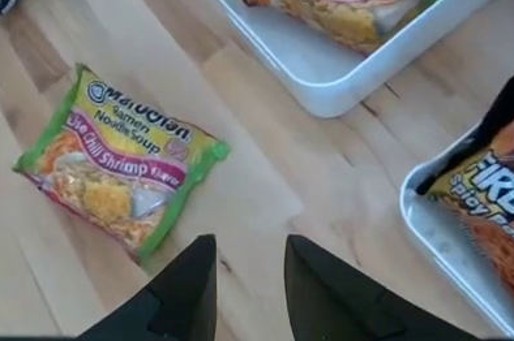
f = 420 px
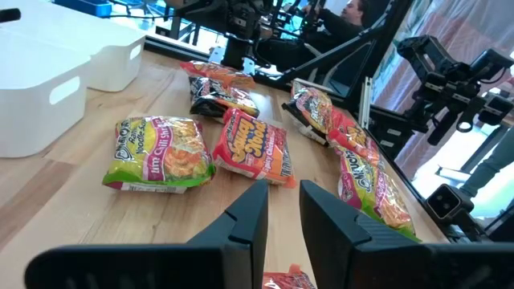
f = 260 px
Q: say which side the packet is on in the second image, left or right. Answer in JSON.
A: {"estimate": "left"}
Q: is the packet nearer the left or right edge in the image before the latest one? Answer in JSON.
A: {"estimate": "left"}
